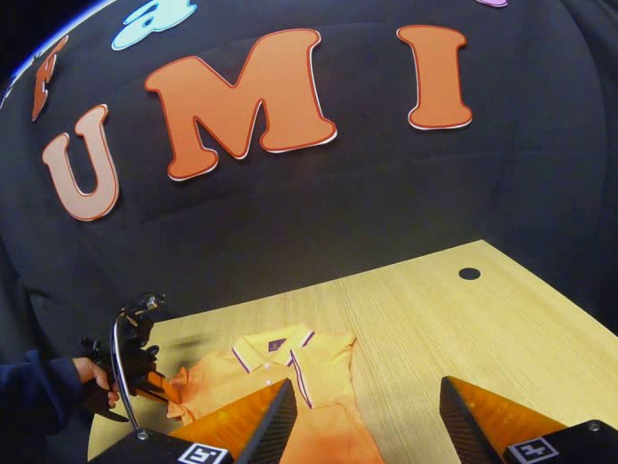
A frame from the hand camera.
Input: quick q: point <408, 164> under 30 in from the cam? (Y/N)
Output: Y
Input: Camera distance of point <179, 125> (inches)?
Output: About 19.7 in
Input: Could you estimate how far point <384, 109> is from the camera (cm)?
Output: About 52.1 cm
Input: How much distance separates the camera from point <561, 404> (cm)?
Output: About 19.9 cm
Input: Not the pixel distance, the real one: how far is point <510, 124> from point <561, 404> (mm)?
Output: About 670 mm
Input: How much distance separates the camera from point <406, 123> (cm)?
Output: About 53.7 cm
